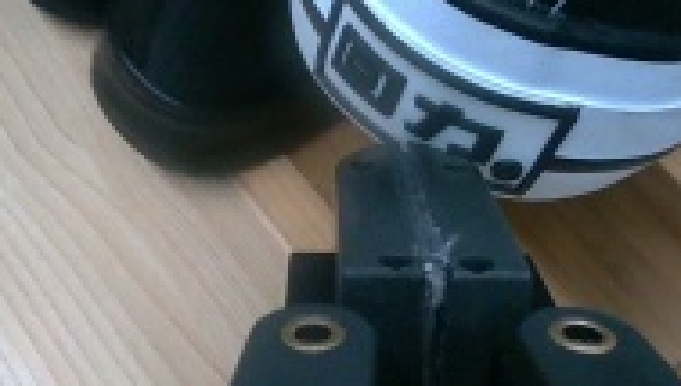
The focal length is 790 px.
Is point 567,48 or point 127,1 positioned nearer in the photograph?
point 567,48

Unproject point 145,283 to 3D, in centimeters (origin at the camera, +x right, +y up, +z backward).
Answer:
(-7.6, -3.5, -30.3)

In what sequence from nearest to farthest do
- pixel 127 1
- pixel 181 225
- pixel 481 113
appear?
pixel 481 113
pixel 127 1
pixel 181 225

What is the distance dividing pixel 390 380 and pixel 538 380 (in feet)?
0.062

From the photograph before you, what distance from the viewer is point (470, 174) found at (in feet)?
0.374

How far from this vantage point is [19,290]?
0.294 m

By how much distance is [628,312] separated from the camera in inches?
13.08

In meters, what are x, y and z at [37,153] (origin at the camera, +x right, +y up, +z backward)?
(-0.125, 0.016, -0.321)

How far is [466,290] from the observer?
82 mm

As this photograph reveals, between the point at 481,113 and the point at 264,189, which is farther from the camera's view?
the point at 264,189

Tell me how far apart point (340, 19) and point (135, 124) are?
0.179m

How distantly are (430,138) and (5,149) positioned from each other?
24.6 centimetres

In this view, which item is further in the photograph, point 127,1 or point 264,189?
point 264,189

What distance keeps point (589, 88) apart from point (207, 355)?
20.7 cm

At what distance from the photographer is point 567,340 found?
7.5 centimetres

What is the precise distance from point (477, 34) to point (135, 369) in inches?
8.28

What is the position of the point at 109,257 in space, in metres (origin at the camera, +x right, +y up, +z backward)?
(-0.090, -0.025, -0.305)

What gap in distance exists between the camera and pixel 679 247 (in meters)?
0.351

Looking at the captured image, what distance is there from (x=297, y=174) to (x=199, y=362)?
3.52 inches

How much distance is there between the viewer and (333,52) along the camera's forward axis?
132mm

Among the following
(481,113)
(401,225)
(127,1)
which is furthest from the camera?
(127,1)

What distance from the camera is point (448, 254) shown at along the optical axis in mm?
86

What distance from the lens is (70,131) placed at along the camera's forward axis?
0.328 m
